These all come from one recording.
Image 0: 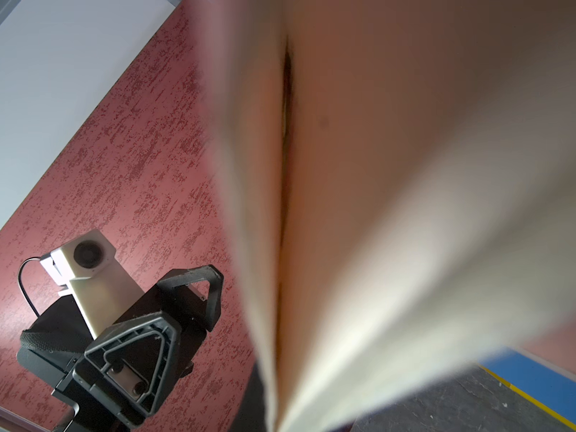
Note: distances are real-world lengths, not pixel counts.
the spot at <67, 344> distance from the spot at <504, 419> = 0.63 metres
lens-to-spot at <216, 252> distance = 0.61 metres
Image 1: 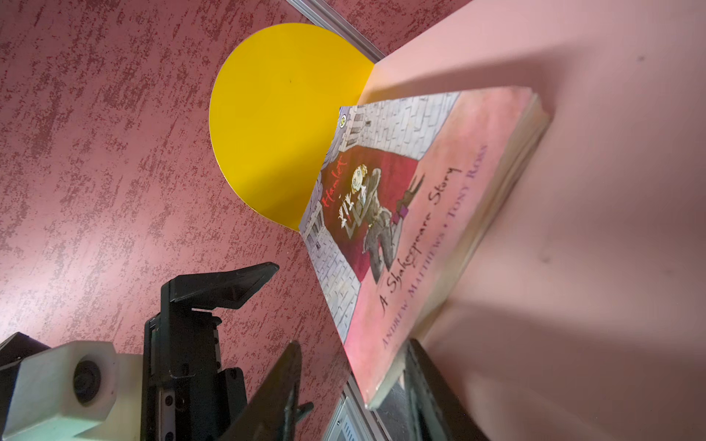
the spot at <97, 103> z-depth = 0.43 metres
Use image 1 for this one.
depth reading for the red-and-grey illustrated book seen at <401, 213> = 0.13 metres
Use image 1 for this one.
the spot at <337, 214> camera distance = 0.20 metres
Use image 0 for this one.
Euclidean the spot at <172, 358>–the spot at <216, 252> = 0.46 metres
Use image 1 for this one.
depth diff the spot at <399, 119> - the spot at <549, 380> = 0.09 metres
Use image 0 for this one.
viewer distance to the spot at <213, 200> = 0.61 metres
